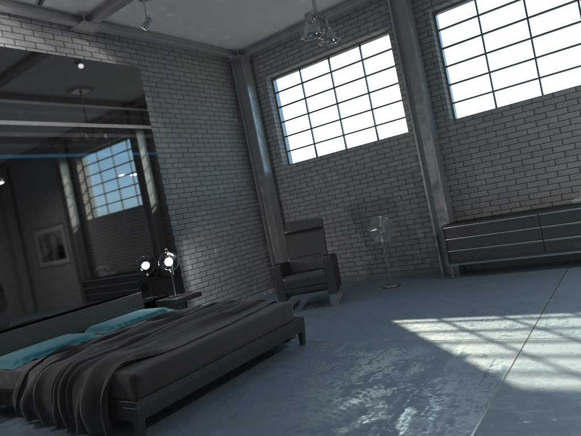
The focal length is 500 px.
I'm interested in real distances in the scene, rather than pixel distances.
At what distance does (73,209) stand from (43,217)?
36 centimetres

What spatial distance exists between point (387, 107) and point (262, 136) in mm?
2098

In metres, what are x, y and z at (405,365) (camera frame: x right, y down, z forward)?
(0.82, 1.05, 3.58)

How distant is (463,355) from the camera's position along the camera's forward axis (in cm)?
353

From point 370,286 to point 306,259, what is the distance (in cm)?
101

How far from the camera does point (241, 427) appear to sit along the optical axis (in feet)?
10.1

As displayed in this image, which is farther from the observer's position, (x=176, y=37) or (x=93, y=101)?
(x=176, y=37)

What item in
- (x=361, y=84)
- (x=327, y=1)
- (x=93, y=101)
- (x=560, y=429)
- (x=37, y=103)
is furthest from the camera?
(x=361, y=84)

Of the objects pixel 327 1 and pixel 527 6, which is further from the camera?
pixel 327 1

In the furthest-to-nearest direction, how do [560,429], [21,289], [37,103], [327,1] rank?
[327,1] > [37,103] > [21,289] > [560,429]

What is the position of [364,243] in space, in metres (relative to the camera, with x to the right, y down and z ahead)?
(1.12, 0.39, 7.63)

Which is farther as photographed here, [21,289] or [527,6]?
[527,6]

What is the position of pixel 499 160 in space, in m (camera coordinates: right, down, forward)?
(2.65, -0.73, 6.40)

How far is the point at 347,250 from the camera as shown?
25.6ft

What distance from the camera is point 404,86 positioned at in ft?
21.9

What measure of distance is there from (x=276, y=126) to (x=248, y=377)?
511 cm

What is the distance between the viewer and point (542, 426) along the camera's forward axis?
7.78 ft

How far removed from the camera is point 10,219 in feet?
16.4

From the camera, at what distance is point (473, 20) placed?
6.56m

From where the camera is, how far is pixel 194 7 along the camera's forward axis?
6.34 meters

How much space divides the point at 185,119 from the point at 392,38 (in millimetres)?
3159

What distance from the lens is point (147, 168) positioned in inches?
255

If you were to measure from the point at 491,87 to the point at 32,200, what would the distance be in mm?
5640
